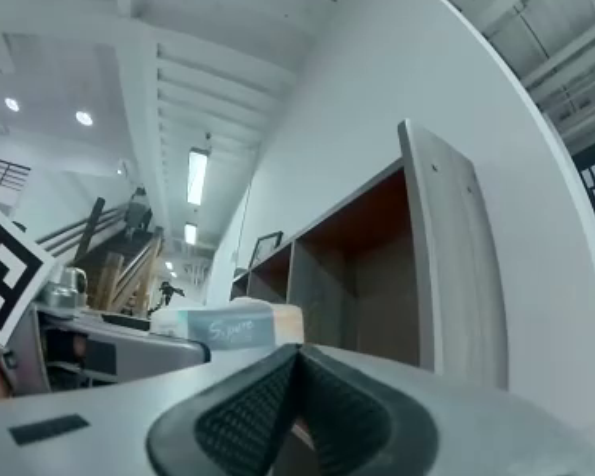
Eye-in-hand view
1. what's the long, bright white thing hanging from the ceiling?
a ceiling light
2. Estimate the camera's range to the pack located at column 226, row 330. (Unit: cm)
18.6
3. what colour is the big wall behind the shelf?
white
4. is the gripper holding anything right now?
it doesn't look like it's holding anything.
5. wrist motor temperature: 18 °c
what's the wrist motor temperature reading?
18 °c
